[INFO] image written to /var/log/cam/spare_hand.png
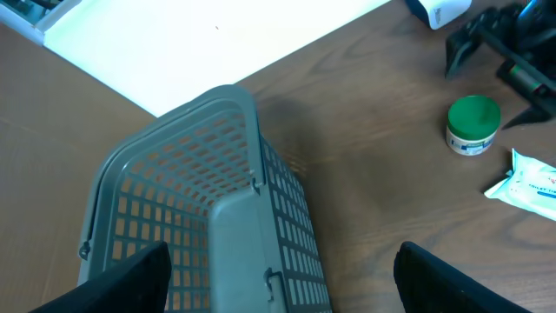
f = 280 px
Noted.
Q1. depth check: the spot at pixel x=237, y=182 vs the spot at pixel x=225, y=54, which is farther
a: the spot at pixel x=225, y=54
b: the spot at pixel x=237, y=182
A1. a

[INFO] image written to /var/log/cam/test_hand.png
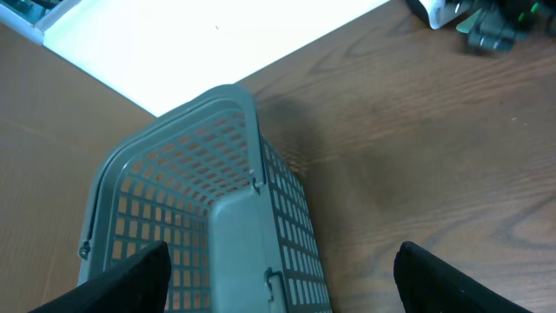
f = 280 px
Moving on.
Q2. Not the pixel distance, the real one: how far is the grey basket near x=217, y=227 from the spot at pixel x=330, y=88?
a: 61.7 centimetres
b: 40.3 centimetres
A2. b

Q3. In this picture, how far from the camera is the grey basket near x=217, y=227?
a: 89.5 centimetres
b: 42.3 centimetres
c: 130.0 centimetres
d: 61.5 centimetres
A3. d

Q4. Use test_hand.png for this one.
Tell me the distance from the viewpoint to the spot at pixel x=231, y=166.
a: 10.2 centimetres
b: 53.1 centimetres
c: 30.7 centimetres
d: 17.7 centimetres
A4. b

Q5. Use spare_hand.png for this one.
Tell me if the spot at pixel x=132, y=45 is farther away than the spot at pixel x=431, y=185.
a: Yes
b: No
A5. a

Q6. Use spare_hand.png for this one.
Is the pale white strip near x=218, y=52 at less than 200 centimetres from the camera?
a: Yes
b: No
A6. a

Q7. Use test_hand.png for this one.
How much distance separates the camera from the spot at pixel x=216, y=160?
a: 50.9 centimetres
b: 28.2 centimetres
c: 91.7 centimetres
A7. a

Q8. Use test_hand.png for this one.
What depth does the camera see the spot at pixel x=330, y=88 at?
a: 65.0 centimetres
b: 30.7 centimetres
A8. a

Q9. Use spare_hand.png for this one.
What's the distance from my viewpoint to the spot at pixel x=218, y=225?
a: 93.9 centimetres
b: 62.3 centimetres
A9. b

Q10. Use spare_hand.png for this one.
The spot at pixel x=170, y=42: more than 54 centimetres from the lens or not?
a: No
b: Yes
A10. b

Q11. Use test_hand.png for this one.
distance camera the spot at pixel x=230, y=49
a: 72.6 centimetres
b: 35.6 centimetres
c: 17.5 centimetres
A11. a

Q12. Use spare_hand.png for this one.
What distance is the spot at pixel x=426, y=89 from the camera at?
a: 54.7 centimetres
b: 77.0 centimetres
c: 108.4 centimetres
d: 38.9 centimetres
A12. a

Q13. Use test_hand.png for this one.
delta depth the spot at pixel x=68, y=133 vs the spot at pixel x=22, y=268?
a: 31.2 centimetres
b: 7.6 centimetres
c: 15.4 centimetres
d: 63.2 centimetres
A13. c

